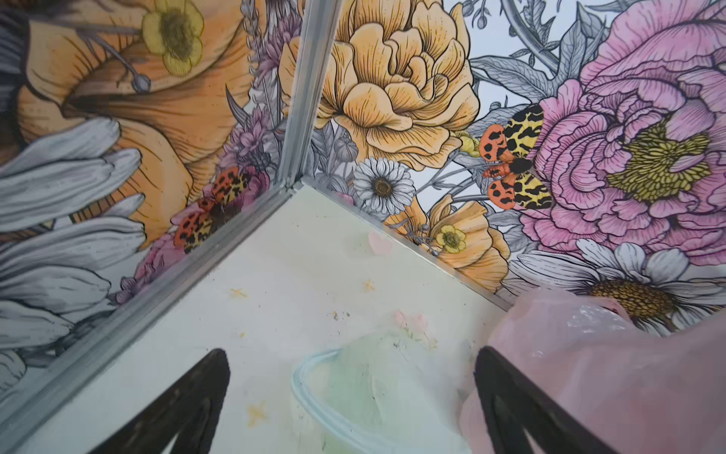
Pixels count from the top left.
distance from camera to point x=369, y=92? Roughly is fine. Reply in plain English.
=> The depth of point x=369, y=92 is 40 cm.
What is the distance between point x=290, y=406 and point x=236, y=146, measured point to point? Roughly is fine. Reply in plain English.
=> Point x=290, y=406 and point x=236, y=146 are 32 cm apart.
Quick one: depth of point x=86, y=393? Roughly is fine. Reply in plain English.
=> The depth of point x=86, y=393 is 24 cm.
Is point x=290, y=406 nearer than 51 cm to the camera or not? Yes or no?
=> yes
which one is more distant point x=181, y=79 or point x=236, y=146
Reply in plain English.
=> When point x=181, y=79 and point x=236, y=146 are compared by camera distance, the farther is point x=236, y=146.
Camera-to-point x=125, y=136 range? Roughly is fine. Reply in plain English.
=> The distance from the camera to point x=125, y=136 is 22 cm.
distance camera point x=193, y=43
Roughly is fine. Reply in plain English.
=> Point x=193, y=43 has a depth from the camera of 23 cm.
